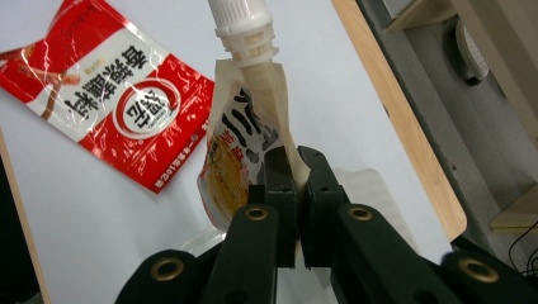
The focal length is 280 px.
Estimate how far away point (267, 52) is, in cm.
8.1
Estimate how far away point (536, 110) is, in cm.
110.6
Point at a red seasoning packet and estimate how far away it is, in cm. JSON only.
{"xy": [99, 80], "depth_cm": 31.2}
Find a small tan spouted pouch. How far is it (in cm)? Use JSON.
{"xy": [249, 122], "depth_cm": 11.0}
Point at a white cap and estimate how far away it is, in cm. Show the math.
Pixel: (240, 15)
Endpoints: (215, 18), (270, 18)
Size in the image = 270 - 215 = 55 px
Real size ~ 1.6 cm
Depth = focal length * real size / size in the image = 280 * 1.6 / 55 = 8.1 cm
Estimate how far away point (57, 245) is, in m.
0.260
